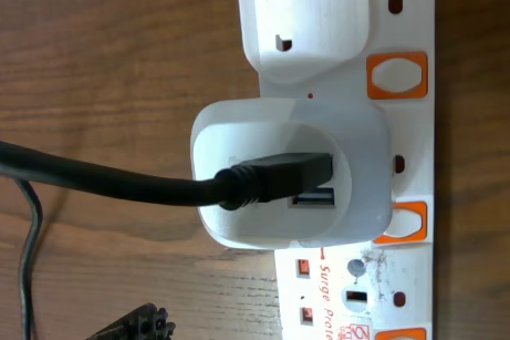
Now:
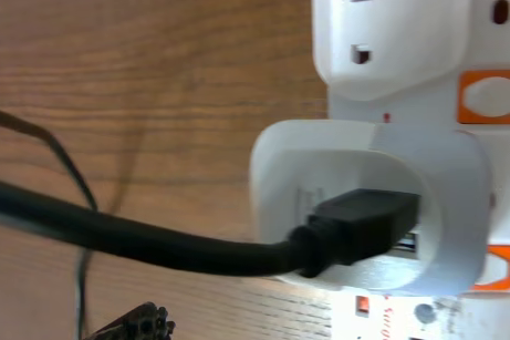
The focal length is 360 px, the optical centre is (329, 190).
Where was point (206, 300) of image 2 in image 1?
[160, 288]
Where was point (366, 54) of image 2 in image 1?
[288, 43]
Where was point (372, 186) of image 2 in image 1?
[293, 150]
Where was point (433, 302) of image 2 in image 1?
[362, 257]
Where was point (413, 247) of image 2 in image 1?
[332, 200]
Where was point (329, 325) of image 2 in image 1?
[277, 295]
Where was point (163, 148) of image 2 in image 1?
[106, 143]
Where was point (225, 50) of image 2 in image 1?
[162, 45]
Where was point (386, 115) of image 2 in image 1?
[310, 95]
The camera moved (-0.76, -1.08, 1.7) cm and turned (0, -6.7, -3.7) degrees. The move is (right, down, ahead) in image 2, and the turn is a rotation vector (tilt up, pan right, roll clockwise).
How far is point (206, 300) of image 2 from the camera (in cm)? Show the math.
In image 1: (160, 288)
Lens distortion: small
With the camera's turn undone = (160, 288) rotated by (0, 6.7, 3.7) degrees = (203, 274)
Parallax in y = 274 - 300 = -26 px
Pixels from centre = 274 - 190 = 84 px
Depth = (focal length * move down - pixels from centre * move ahead) / parallax = (360 * (-1.08) - 84 * 1.7) / (-26) = (-388.8 - 142.8) / (-26) = -531.6 / (-26) = 20.4 cm
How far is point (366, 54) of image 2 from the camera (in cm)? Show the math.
In image 1: (288, 43)
Lens distortion: small
With the camera's turn undone = (288, 43) rotated by (0, 6.7, 3.7) degrees = (340, 43)
Parallax in x = 340 - 366 = -26 px
Pixels from centre = 340 - 329 = 11 px
Depth = (focal length * move right - pixels from centre * move ahead) / parallax = (360 * (-0.76) - 11 * 1.7) / (-26) = (-273.6 - 18.7) / (-26) = -292.3 / (-26) = 11.2 cm
